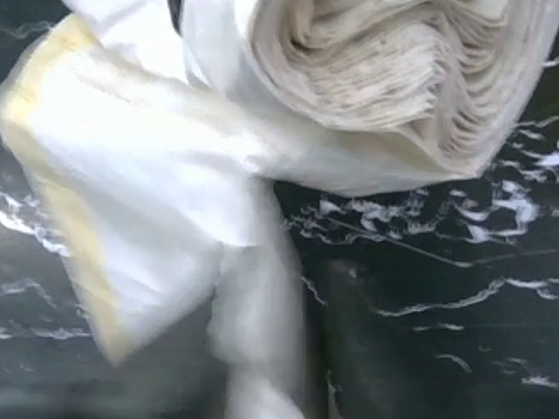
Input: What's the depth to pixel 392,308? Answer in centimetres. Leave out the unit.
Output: 34.2
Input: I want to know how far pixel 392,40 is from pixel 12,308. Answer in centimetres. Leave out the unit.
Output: 29.4
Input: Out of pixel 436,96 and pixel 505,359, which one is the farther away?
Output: pixel 505,359
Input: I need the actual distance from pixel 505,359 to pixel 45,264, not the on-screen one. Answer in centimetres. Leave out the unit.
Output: 23.7
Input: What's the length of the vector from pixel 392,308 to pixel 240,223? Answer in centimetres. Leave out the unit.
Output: 21.0
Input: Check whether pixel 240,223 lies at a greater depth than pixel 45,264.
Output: no
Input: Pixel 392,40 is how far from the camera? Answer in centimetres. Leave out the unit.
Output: 8.8
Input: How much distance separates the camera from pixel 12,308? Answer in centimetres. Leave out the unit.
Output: 33.2
